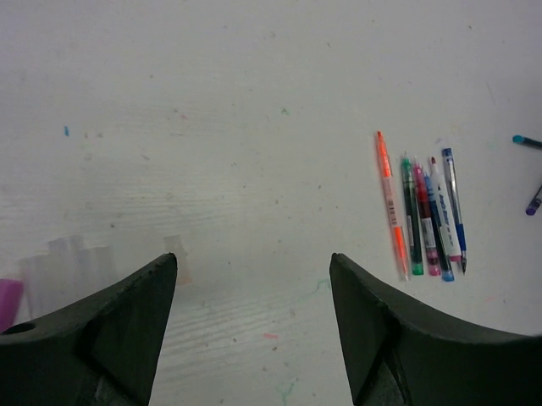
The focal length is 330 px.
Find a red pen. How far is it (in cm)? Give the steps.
Position in the image: (422, 198)
Opposite edges: (416, 160), (435, 275)
Apparent size = √((435 - 416)² + (275 - 160)²) = 117 px
Physical size ≈ 11.9 cm
Distance from the camera = focal length × physical size / apparent size = 330 × 11.9 / 117 = 33.6 cm
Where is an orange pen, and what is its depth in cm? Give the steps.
Position in the image: (401, 257)
Opposite edges: (378, 131), (406, 279)
Apparent size = √((406 - 378)² + (279 - 131)²) = 151 px
Physical size ≈ 14.5 cm
Distance from the camera = focal length × physical size / apparent size = 330 × 14.5 / 151 = 31.7 cm
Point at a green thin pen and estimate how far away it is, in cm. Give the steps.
Position in the image: (412, 217)
Opposite edges: (406, 154), (418, 275)
Apparent size = √((418 - 406)² + (275 - 154)²) = 122 px
Physical size ≈ 12.2 cm
Distance from the camera = focal length × physical size / apparent size = 330 × 12.2 / 122 = 33.0 cm
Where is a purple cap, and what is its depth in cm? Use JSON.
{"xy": [13, 298], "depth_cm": 17.8}
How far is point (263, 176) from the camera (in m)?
0.259
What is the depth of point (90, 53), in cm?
21.2
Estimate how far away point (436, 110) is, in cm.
36.9
